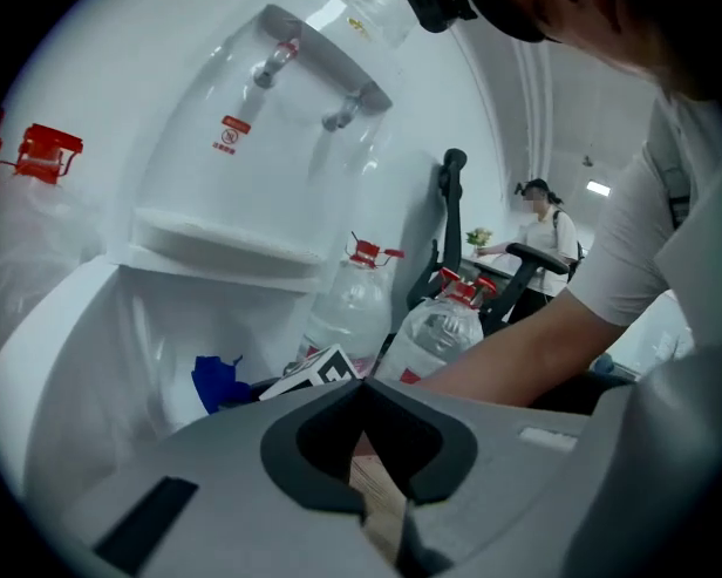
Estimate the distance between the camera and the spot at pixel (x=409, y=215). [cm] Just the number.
80.0
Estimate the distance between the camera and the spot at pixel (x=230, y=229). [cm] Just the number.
17.9
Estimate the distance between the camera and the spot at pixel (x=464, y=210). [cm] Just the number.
119.7
